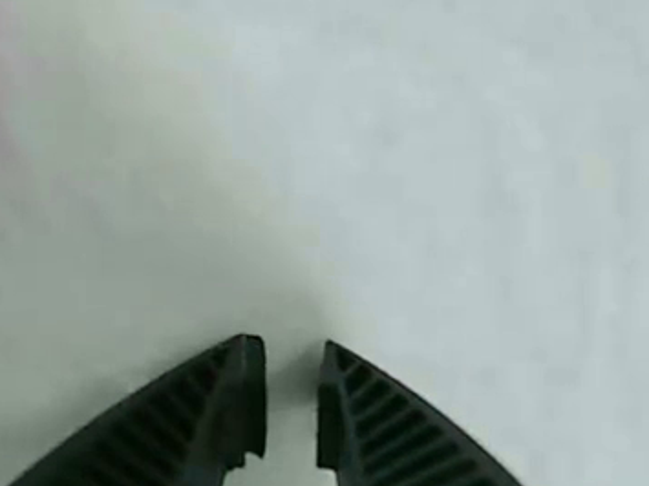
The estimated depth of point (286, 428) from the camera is 5.7 inches.
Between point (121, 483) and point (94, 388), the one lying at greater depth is point (94, 388).
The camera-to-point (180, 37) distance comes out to 5.2 inches.
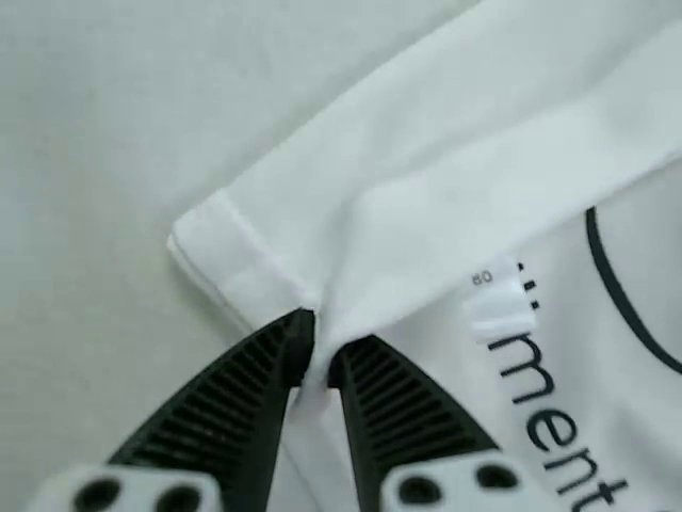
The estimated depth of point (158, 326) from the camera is 6.0 inches.
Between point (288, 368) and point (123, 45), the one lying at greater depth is point (123, 45).
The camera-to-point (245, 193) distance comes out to 5.6 inches.
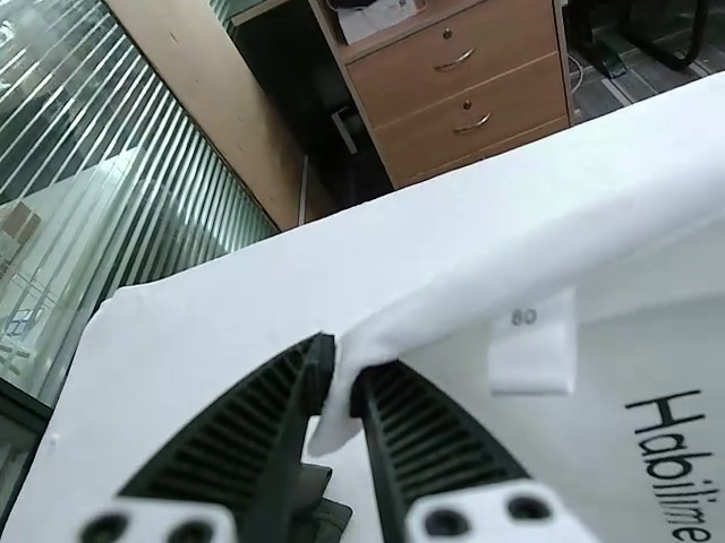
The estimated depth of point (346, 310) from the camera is 21.1 inches.
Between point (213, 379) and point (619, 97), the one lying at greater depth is point (619, 97).
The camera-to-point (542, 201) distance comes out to 21.0 inches.
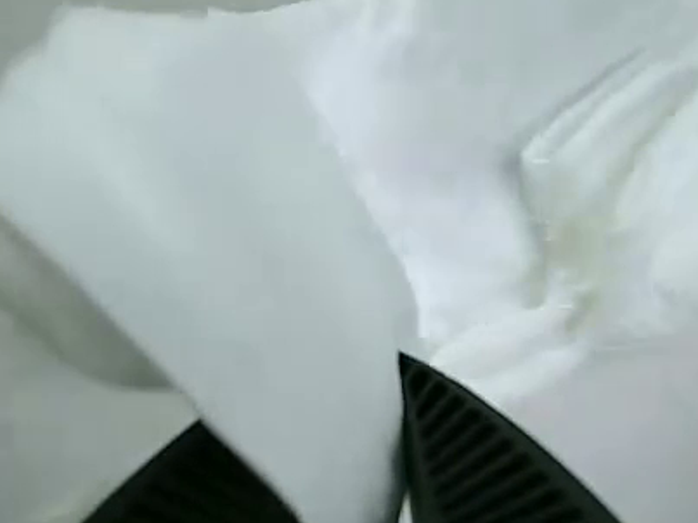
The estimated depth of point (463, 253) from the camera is 10.1 inches.
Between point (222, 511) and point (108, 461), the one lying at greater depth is point (108, 461).
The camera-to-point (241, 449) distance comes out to 5.0 inches.
